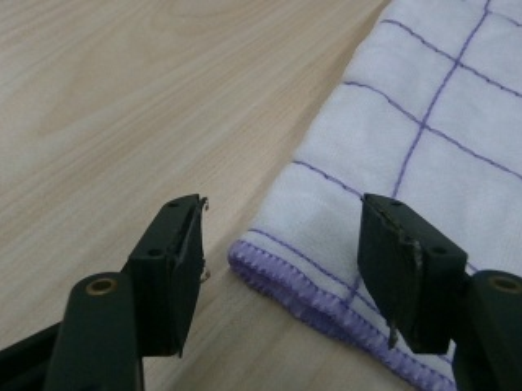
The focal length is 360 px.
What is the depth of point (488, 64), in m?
0.178
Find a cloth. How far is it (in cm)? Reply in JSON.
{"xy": [454, 129], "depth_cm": 15.8}
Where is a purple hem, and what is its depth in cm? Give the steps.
Location: (269, 274)
Edges: (331, 334), (350, 306)
Span in the image = sqrt((350 - 331)^2 + (334 - 306)^2) = 34 px
Actual span: about 1.1 cm
Depth = focal length * actual span / span in the image = 360 * 1.1 / 34 = 11.6 cm
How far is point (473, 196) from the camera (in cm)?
14.4
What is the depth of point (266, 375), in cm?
10.9
